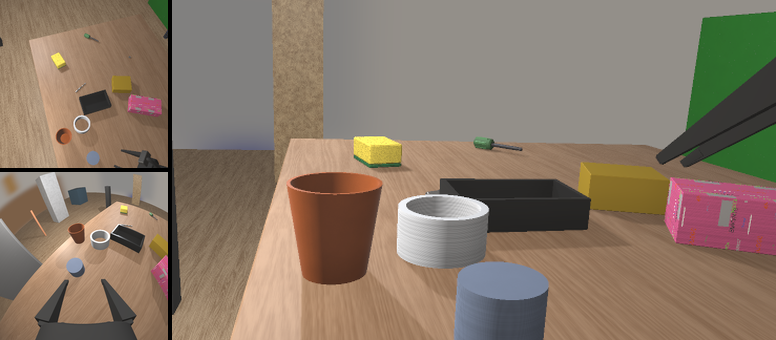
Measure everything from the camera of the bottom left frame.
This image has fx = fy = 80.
Tell me whether the surface at <43, 286> is closer to the camera than the tray at pixel <128, 236>.
=> Yes
The cup at pixel <78, 235> closer than the sponge at pixel <124, 209>?
=> Yes
Give the depth of the surface at <138, 282> relative to the camera.
=> 24.3 cm
How far into the scene is the cylinder at pixel <75, 267>, counting from the camera?
=> 27.8 cm
Any idea how far the surface at <120, 235> is from the tray at pixel <128, 236>?
=> 5.0 cm
